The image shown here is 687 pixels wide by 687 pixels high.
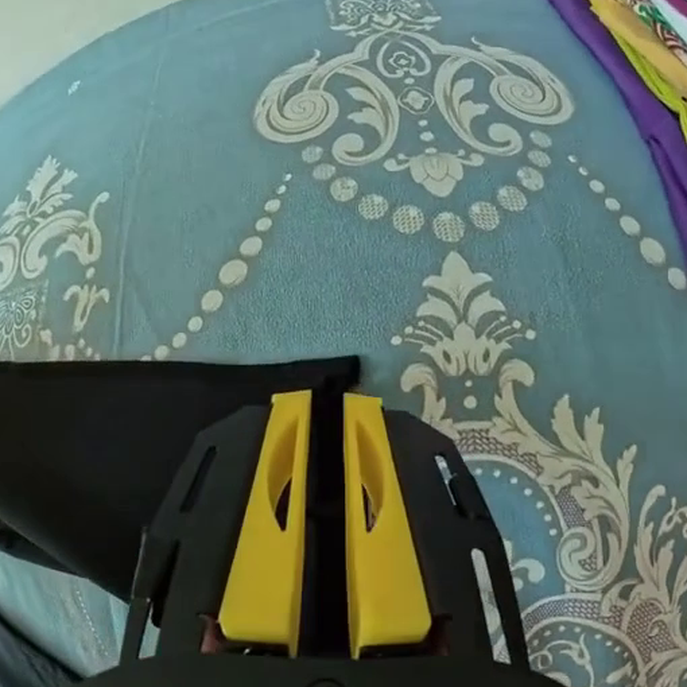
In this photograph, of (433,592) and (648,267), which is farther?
(648,267)

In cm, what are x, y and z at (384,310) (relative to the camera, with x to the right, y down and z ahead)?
(1.7, -1.4, 15.7)

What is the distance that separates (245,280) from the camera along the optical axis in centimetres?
17.4

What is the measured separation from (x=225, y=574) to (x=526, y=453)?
11.6 centimetres

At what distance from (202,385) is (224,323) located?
3.0 cm

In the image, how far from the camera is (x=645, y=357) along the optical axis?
0.133m

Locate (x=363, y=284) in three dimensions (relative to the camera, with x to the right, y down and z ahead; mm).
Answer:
(8, -25, 162)

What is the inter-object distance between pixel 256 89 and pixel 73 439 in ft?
0.776

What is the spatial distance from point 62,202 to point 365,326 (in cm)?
24.7

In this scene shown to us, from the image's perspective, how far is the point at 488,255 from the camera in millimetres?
157

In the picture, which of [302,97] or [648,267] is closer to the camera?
[648,267]

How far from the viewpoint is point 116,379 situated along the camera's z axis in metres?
0.175

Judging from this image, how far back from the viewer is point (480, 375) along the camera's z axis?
14.3 cm

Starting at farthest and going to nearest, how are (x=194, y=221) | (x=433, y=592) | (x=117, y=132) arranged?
1. (x=117, y=132)
2. (x=194, y=221)
3. (x=433, y=592)

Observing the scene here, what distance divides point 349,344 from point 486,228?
0.265ft

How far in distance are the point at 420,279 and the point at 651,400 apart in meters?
0.111

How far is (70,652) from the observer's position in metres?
0.133

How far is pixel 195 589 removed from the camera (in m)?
0.055

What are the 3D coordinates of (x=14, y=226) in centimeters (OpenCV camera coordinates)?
(-26.8, -11.0, 23.7)

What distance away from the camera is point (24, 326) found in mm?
204

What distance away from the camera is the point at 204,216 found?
191 mm

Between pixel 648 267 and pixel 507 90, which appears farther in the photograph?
pixel 507 90

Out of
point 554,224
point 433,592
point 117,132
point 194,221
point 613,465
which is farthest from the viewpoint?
point 117,132
